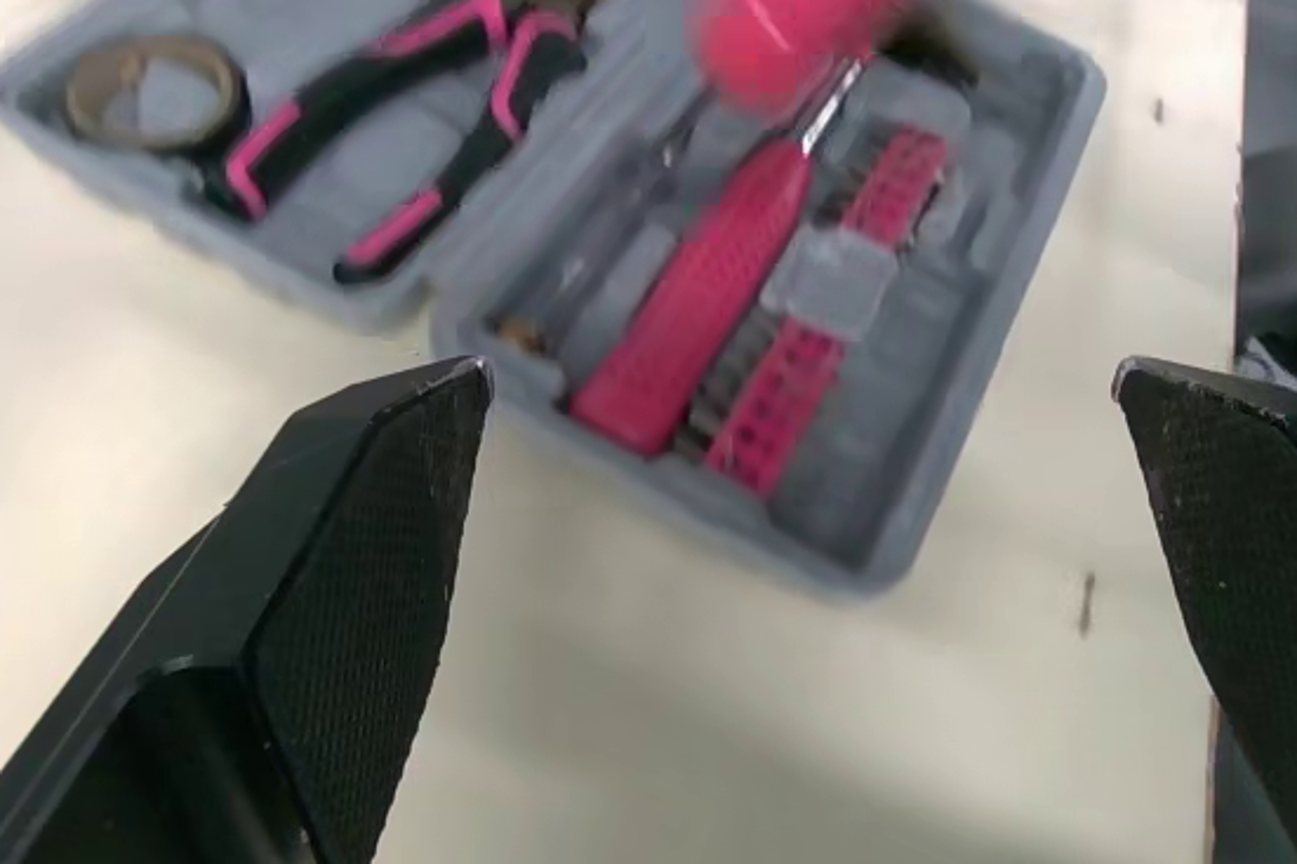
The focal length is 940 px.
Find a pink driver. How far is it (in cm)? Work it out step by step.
Position in the image: (707, 281)
Opposite edges: (697, 224), (768, 275)
Apparent size = √((768 - 697)² + (275 - 224)²) = 87 px
True size ≈ 2.1 cm
Distance = focal length · true size / apparent size = 940 · 2.1 / 87 = 22.7 cm
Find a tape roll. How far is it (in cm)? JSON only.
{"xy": [132, 83], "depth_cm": 23.4}
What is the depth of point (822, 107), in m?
0.261
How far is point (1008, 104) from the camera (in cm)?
28.3
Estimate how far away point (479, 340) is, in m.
0.206
